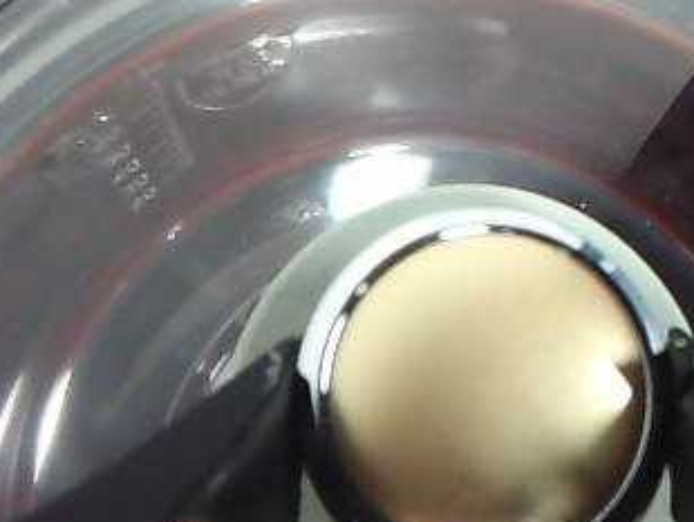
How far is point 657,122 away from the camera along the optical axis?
231 mm

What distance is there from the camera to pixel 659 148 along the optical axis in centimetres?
23.3

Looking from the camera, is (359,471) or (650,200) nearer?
(359,471)

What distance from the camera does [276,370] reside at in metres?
0.124

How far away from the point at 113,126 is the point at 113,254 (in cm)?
2.8

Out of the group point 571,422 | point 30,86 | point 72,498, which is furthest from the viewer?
point 30,86

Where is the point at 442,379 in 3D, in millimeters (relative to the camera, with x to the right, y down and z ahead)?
(11, 14, 121)

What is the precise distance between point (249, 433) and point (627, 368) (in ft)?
0.145

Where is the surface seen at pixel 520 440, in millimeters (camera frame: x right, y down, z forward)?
(20, 21, 119)

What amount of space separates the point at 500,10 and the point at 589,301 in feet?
0.394

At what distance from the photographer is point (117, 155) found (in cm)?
21.9

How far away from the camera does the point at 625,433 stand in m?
0.118

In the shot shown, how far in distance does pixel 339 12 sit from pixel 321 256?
0.292 ft

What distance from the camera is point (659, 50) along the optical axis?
0.728 feet

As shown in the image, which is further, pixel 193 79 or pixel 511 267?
pixel 193 79

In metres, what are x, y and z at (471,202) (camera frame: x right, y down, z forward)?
(0.017, -0.008, 0.142)

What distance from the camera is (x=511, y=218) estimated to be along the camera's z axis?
0.125m

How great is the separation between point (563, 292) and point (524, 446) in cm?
1.9

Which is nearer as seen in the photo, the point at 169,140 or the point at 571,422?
the point at 571,422

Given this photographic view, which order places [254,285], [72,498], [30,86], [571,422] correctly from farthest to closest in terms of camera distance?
[254,285] > [30,86] > [571,422] > [72,498]

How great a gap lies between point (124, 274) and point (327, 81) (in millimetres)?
60

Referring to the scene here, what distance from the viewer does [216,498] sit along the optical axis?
0.104 m

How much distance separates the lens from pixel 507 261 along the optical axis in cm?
12.3
